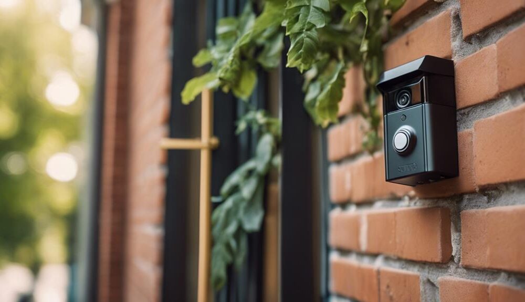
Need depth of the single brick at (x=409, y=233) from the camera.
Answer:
3.1 feet
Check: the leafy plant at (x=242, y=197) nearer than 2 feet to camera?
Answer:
No
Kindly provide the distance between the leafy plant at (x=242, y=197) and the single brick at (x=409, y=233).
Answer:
1.2 feet
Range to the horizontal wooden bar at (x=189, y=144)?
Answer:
4.1 feet
